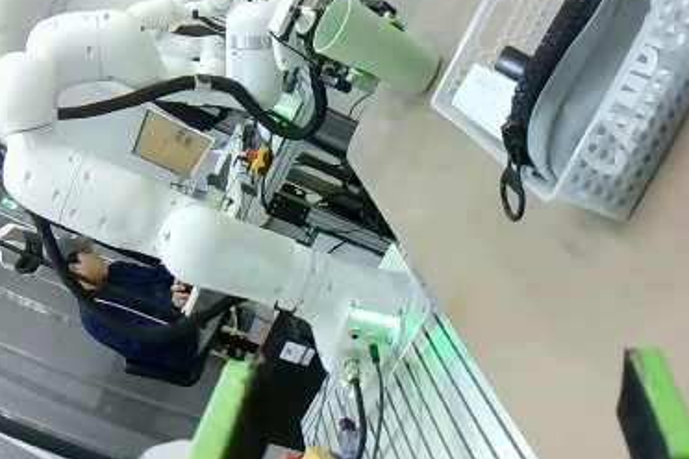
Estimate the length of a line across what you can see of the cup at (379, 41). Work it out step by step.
Actual size ≈ 7.7 cm
Edges: (366, 72), (389, 21)
Size in the image = √((389 − 366)² + (72 − 21)²) = 56 px
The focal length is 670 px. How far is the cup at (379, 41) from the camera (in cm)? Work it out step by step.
Depth = focal length × actual size ÷ size in the image = 670 × 7.7 ÷ 56 = 92.1 cm
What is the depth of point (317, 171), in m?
2.430
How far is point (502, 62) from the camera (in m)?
0.565
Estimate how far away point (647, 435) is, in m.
0.128
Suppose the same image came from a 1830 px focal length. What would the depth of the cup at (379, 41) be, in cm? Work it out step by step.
Depth = focal length × actual size ÷ size in the image = 1830 × 7.7 ÷ 56 = 251.6 cm
